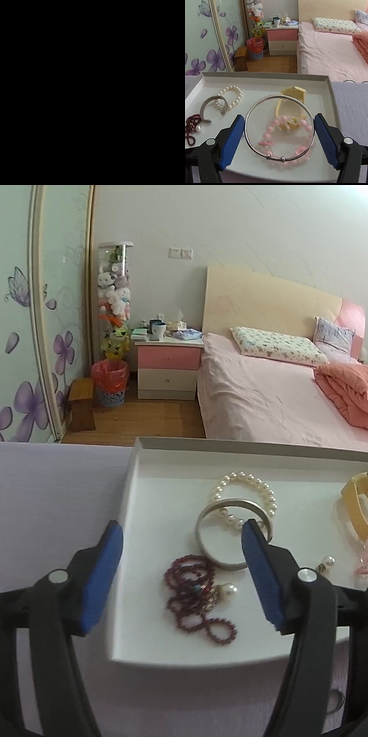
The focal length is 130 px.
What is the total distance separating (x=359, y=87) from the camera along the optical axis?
269mm

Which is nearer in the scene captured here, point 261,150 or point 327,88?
point 261,150

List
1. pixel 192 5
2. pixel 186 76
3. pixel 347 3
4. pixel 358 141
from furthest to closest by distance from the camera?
pixel 347 3 > pixel 192 5 > pixel 186 76 > pixel 358 141

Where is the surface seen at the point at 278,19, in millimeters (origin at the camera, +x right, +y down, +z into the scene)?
(18, -1050, 1656)

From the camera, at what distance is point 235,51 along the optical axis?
1693 mm

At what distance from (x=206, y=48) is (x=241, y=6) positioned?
1.081 m

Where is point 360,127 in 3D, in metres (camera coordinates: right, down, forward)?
(0.155, 0.070, 0.193)

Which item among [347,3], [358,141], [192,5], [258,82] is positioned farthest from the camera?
[347,3]

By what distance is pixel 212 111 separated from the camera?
0.813ft

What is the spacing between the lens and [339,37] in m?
1.265

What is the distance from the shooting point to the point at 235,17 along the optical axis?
1547mm

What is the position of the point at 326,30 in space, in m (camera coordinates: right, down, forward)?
(0.634, -0.768, 1.383)

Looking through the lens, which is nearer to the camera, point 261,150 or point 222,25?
point 261,150

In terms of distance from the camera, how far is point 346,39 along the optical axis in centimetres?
122.3

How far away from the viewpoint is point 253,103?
0.259 m

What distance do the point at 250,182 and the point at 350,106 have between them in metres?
0.232

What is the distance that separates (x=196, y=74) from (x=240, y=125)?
1169 mm

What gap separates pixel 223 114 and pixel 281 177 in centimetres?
16.0

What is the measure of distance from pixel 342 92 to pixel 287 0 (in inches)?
76.30

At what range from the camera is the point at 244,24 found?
188.1 centimetres

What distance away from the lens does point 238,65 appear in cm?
167.4

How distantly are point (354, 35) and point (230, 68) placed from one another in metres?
1.590

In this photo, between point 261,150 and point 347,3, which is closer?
point 261,150
